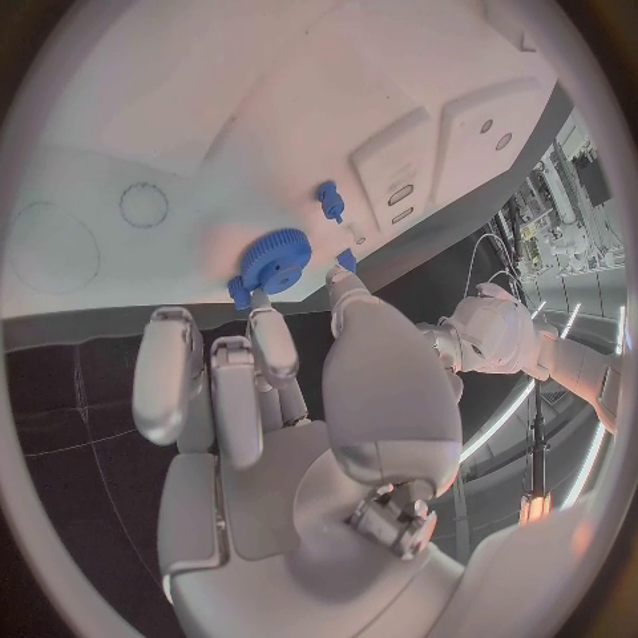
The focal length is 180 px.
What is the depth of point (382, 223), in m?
0.158
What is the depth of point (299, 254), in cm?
13.7
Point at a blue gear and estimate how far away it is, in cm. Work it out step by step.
Pixel: (275, 262)
Opposite edges: (243, 278), (309, 245)
Apparent size = sqrt((309 - 243)^2 + (278 - 245)^2) = 74 px
Actual size ≈ 5.6 cm
Distance = focal length * actual size / apparent size = 180 * 5.6 / 74 = 13.6 cm
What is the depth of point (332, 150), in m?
0.078
